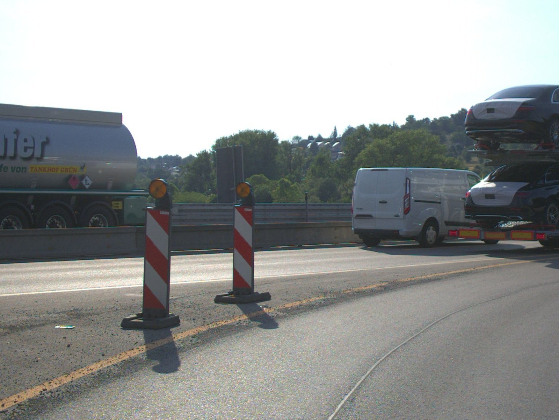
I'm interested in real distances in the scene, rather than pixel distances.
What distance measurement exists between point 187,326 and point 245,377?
312 centimetres

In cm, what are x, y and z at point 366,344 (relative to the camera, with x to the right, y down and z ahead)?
(82, 126, 1129)

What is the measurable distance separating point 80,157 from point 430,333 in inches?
740

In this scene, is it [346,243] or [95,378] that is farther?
[346,243]

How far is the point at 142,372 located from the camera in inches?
374

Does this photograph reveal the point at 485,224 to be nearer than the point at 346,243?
Yes

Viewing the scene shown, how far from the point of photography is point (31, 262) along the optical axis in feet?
75.7

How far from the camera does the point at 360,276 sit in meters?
19.8

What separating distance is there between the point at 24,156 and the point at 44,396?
67.6 feet

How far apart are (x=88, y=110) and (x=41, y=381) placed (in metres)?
21.9

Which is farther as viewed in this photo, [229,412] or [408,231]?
[408,231]

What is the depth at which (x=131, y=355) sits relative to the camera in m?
10.2

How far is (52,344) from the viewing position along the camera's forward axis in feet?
35.9

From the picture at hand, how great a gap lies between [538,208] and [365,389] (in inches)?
714

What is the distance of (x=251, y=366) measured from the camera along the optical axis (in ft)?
32.0

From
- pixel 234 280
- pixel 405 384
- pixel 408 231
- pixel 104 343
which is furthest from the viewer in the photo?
pixel 408 231

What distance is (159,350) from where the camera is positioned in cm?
1065

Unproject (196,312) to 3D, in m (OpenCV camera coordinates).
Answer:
(-0.96, 1.18, 13.84)

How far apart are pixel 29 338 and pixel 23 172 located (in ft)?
57.3

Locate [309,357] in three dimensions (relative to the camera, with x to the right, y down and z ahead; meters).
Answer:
(0.26, 1.27, 10.35)

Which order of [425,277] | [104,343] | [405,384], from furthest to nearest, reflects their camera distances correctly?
[425,277] → [104,343] → [405,384]

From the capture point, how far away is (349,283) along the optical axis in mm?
18304

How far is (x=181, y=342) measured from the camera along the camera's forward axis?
36.7ft
